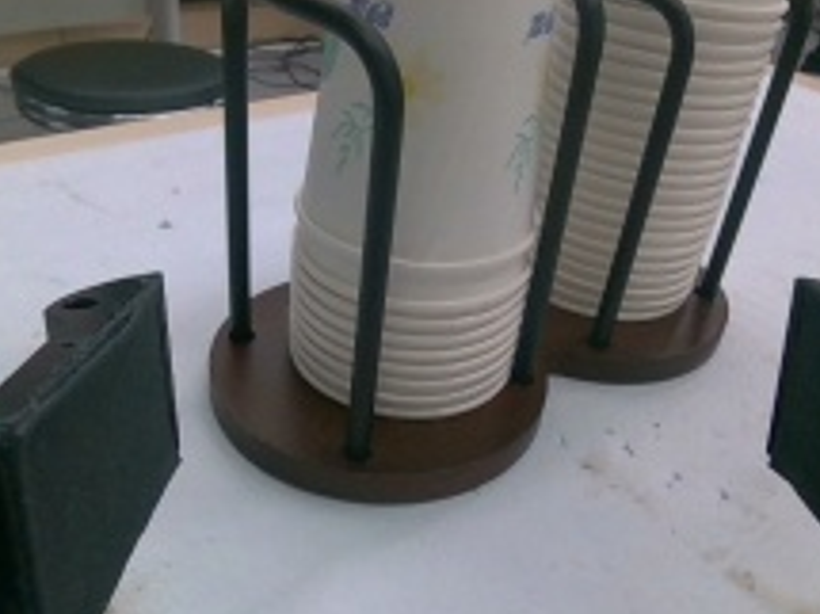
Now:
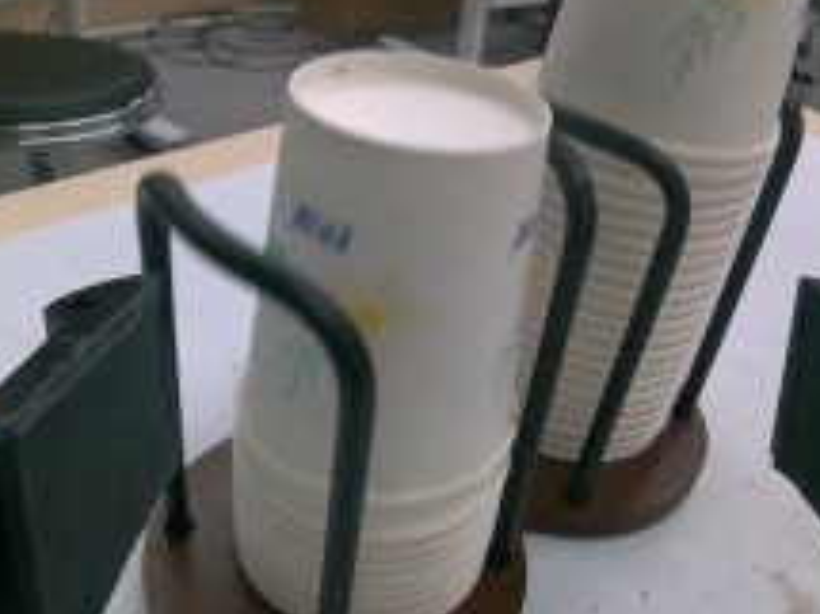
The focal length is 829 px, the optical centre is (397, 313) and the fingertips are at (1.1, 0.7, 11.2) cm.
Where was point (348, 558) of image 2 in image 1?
[379, 291]
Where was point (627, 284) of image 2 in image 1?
[639, 132]
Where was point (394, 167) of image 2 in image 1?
out of view
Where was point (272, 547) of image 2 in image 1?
[317, 324]
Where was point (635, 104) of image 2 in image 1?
out of view
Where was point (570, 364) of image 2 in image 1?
[581, 212]
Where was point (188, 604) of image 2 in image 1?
[245, 387]
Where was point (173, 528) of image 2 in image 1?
[236, 336]
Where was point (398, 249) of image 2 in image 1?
[429, 22]
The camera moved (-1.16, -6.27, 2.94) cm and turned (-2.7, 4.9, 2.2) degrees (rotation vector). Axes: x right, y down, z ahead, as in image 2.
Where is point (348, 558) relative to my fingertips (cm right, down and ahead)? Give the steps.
Same point in image 1: (379, 291)
Lens distortion: small
Corrected for the turn = (379, 291) rotated by (2.7, -4.9, -2.2) degrees = (306, 254)
Parallax in y = 254 - 558 = -304 px
Pixels from centre = 254 - 313 = -59 px
Depth = (focal length * move down - pixels from centre * move ahead) / parallax = (829 * (-6.27) - (-59) * 2.94) / (-304) = (-5197.83 - (-173.46)) / (-304) = -5024.37 / (-304) = 16.5 cm
Right of the camera = (x - centre x) * depth / focal length = (348 - 397) * 16.5 / 829 = -1.0 cm
Down from the camera = (y - centre y) * depth / focal length = (558 - 313) * 16.5 / 829 = 4.9 cm
Offset = (right, down, depth) - fingertips = (-1.0, 4.9, 16.5) - (1.1, 0.7, 11.2) = (-2.1, 4.2, 5.3) cm
Is that point where the fingertips would close? no
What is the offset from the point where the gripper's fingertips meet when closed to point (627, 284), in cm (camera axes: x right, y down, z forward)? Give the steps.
Same point in image 1: (639, 132)
Lens distortion: small
Corrected for the turn = (639, 132) rotated by (2.7, -4.9, -2.2) degrees = (558, 87)
Parallax in y = 87 - 284 = -197 px
Pixels from centre = 87 - 313 = -226 px
Depth = (focal length * move down - pixels from centre * move ahead) / parallax = (829 * (-6.27) - (-226) * 2.94) / (-197) = (-5197.83 - (-664.44)) / (-197) = -4533.39 / (-197) = 23.0 cm
Right of the camera = (x - centre x) * depth / focal length = (627 - 397) * 23.0 / 829 = 6.4 cm
Down from the camera = (y - centre y) * depth / focal length = (284 - 313) * 23.0 / 829 = -0.8 cm
Offset = (right, down, depth) - fingertips = (6.4, -0.8, 23.0) - (1.1, 0.7, 11.2) = (5.3, -1.5, 11.8) cm
Is that point where the fingertips would close? no
